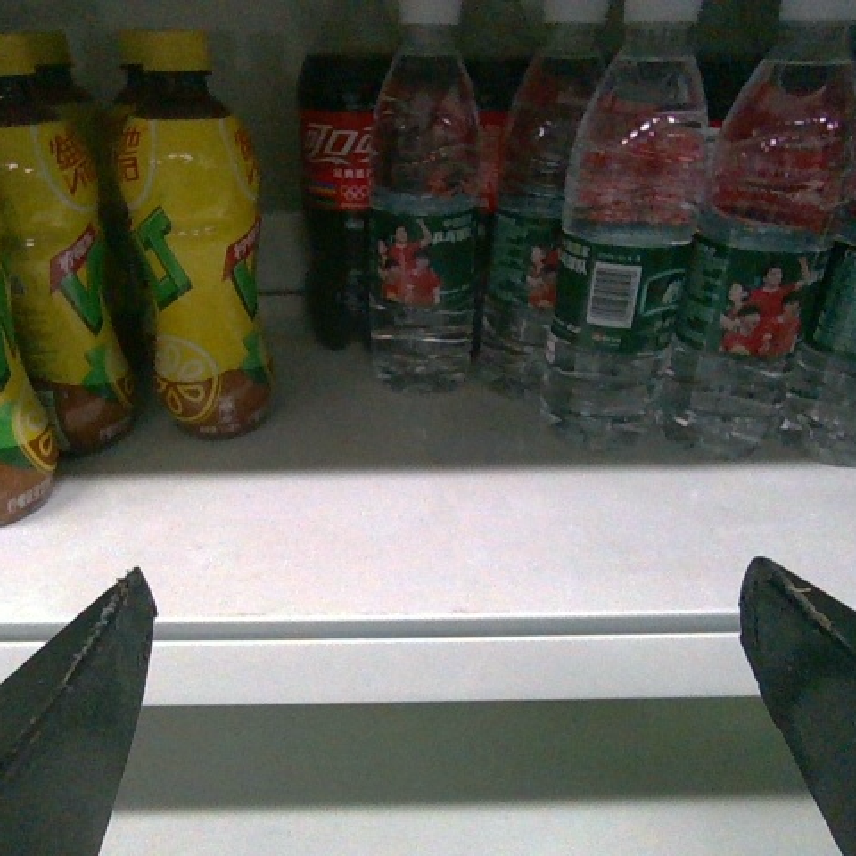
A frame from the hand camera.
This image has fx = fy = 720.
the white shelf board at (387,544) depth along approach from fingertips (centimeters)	19
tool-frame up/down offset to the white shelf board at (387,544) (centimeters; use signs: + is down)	14
